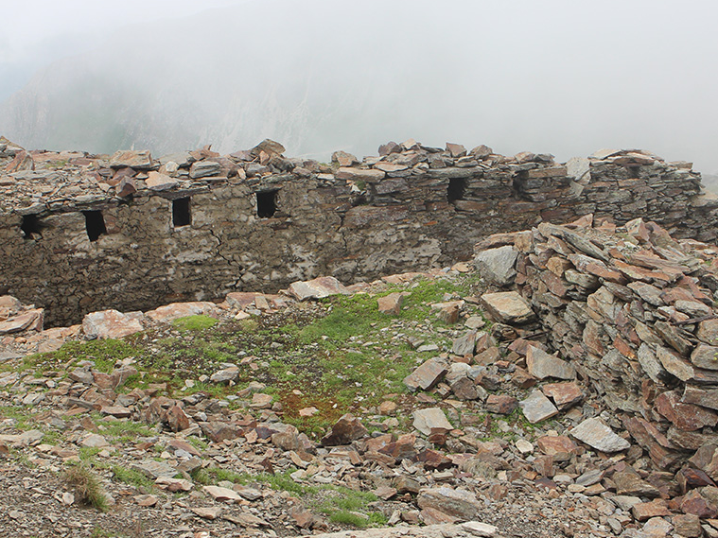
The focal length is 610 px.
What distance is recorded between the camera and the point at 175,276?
38.2 ft

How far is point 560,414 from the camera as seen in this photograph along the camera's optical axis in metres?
7.00

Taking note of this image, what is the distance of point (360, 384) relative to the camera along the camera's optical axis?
7817 millimetres

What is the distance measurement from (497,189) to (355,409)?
25.5 ft

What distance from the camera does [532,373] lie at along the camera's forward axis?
7542 mm

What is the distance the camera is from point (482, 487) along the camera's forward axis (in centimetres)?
565

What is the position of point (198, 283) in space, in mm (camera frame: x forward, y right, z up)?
(11810, -3039, -269)

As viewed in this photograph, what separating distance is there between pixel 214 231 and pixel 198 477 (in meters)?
7.11

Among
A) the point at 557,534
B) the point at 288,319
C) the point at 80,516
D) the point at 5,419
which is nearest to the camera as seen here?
the point at 80,516

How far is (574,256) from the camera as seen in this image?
781 cm

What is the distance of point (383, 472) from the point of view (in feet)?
19.1

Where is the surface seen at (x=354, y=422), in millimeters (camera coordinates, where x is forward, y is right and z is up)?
(6617, -42, -1662)

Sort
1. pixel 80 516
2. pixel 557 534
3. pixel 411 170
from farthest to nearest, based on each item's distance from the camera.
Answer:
1. pixel 411 170
2. pixel 557 534
3. pixel 80 516

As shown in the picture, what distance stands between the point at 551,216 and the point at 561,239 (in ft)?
19.2

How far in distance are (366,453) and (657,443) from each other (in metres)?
2.92

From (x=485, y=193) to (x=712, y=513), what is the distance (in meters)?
9.11

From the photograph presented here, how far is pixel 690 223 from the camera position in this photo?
1461 centimetres

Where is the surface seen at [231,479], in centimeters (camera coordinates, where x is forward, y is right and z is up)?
(524, -107, -179)

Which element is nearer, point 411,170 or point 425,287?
point 425,287

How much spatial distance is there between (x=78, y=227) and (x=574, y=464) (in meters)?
8.86

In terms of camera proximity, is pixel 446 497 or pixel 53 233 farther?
pixel 53 233

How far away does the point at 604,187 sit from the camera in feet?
46.1

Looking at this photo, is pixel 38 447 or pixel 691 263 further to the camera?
pixel 691 263
